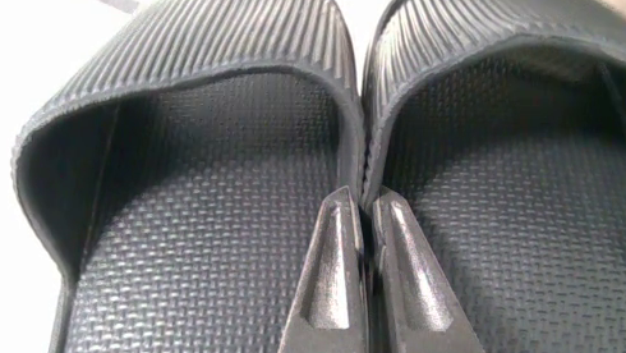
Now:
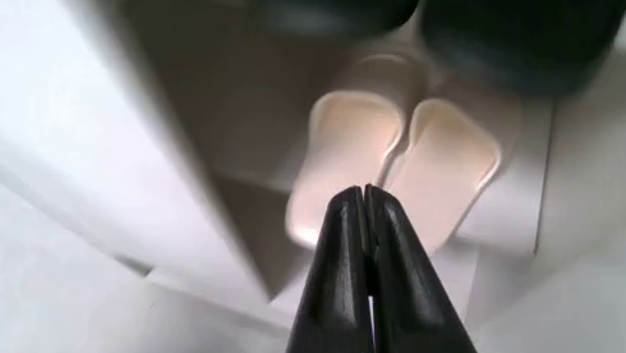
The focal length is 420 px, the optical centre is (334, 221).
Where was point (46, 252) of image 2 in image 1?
hidden
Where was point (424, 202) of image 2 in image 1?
hidden
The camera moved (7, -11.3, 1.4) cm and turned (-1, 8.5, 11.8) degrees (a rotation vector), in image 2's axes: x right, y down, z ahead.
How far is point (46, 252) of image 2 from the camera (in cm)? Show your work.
Same point in image 1: hidden, so can't triangulate
Estimated depth ≈ 85.3 cm
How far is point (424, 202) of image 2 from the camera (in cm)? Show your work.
Same point in image 1: hidden, so can't triangulate
Estimated depth ≈ 39.7 cm
